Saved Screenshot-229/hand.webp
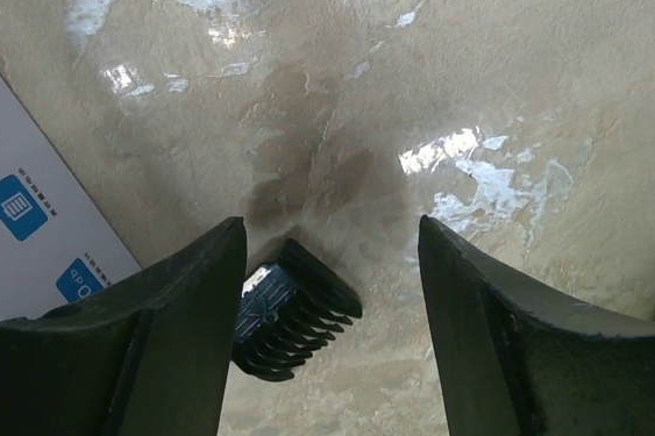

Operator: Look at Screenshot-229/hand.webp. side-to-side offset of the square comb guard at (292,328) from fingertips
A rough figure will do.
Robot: Left: 14 millimeters
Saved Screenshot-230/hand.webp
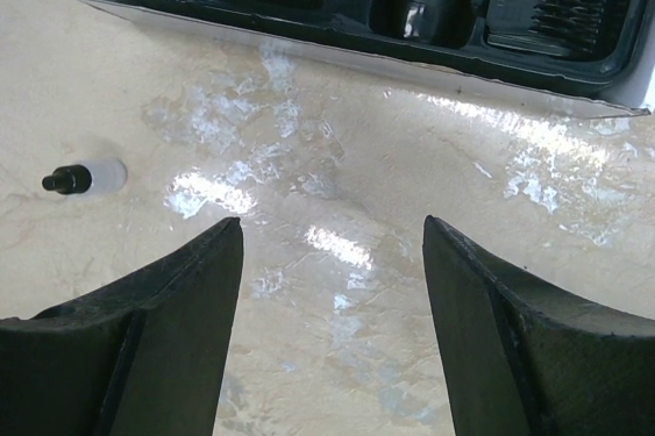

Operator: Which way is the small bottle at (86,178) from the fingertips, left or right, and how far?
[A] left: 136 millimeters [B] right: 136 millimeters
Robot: A
